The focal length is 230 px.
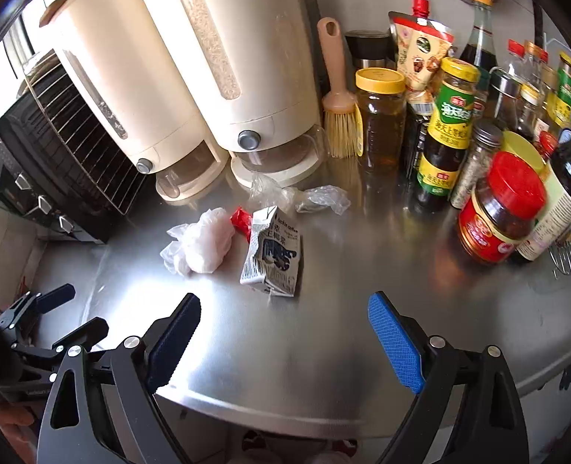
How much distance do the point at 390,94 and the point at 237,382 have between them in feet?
1.12

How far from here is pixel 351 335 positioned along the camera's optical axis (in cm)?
19.5

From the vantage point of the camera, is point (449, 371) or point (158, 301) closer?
point (449, 371)

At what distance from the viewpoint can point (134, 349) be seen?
0.06 m

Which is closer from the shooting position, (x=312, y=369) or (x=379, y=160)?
(x=312, y=369)

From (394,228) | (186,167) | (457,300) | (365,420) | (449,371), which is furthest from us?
(186,167)

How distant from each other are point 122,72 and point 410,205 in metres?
0.40

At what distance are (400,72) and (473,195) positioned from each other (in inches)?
6.86

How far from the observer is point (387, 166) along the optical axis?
0.28m

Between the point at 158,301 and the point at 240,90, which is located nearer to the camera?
the point at 240,90

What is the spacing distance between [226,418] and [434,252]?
28.6 cm

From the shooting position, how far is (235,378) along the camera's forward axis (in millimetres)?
192

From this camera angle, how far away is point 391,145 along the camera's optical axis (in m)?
0.25

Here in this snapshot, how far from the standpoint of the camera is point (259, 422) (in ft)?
0.53

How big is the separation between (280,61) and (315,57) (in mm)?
102

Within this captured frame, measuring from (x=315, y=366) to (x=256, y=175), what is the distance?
0.22 meters

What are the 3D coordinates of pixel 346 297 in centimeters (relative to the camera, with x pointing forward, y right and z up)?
(21.7, 6.2, -6.5)

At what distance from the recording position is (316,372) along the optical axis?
18.2cm

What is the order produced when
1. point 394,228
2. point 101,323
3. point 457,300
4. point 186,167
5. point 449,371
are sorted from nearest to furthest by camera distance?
1. point 449,371
2. point 101,323
3. point 457,300
4. point 394,228
5. point 186,167

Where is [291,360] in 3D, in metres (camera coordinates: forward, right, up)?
(0.193, 0.006, -0.122)

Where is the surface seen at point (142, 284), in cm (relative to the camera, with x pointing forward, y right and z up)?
(28.0, -20.8, -7.7)

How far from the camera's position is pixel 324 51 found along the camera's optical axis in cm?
20.8

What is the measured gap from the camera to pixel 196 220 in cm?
32.2
